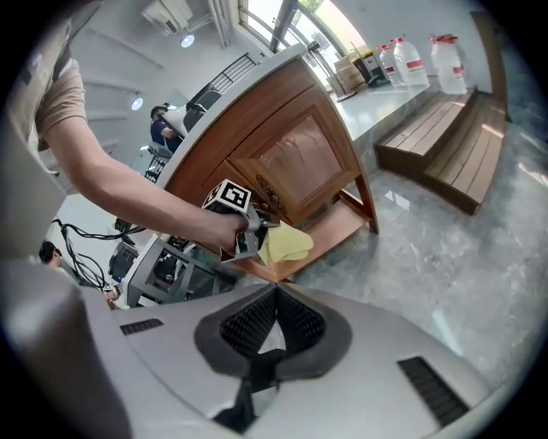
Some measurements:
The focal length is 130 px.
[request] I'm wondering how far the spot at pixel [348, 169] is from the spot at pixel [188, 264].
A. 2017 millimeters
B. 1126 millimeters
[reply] B. 1126 millimeters
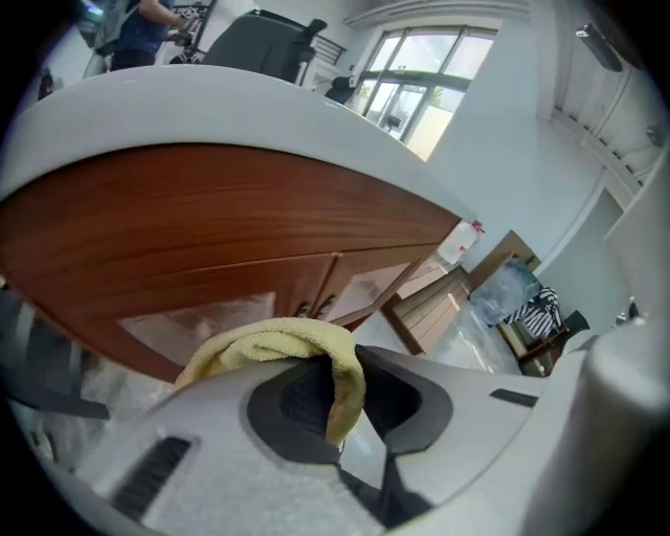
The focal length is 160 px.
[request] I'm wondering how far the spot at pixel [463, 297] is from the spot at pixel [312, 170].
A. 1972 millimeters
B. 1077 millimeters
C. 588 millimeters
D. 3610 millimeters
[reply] A. 1972 millimeters
